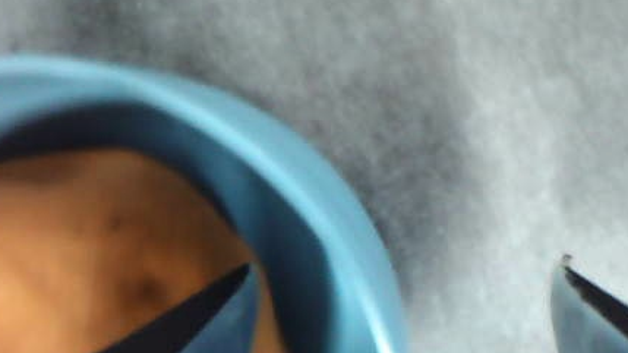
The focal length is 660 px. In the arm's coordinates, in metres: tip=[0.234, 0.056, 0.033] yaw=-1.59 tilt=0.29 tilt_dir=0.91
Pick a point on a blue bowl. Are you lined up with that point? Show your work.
Blue bowl: pixel (25, 104)
Going straight down, the gripper lands at: (412, 280)
Error right in the image ≈ -0.068 m
Error up in the image ≈ 0.035 m
Image right, in the arm's axes = (cos(yaw), sin(yaw)) = (cos(-1.59), sin(-1.59)) = (-0.019, -1.000)
Image up, in the arm's axes = (-sin(yaw), cos(yaw)) = (1.000, -0.019)
Move = error right × image right + error up × image up = -0.068 × (-0.019, -1.000) + 0.035 × (1.000, -0.019) = (0.036, 0.067) m
Goal = tip + move = (0.234, 0.056) + (0.036, 0.067) = (0.270, 0.123) m
Distance to move = √(0.036² + 0.067²) = 0.076 m
Lined up (within 0.02 m)? 0.076 ≥ 0.02, so no
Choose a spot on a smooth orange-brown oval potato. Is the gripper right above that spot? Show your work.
Smooth orange-brown oval potato: pixel (65, 249)
Going straight down, the gripper lands at: (412, 280)
Error right in the image ≈ -0.053 m
Error up in the image ≈ 0.012 m
Image right, in the arm's axes = (cos(yaw), sin(yaw)) = (cos(-1.59), sin(-1.59)) = (-0.019, -1.000)
Image up, in the arm's axes = (-sin(yaw), cos(yaw)) = (1.000, -0.019)
Move = error right × image right + error up × image up = -0.053 × (-0.019, -1.000) + 0.012 × (1.000, -0.019) = (0.013, 0.053) m
Goal = tip + move = (0.234, 0.056) + (0.013, 0.053) = (0.247, 0.109) m
Distance to move = √(0.013² + 0.053²) = 0.055 m
Lined up (within 0.02 m)? 0.055 ≥ 0.02, so no
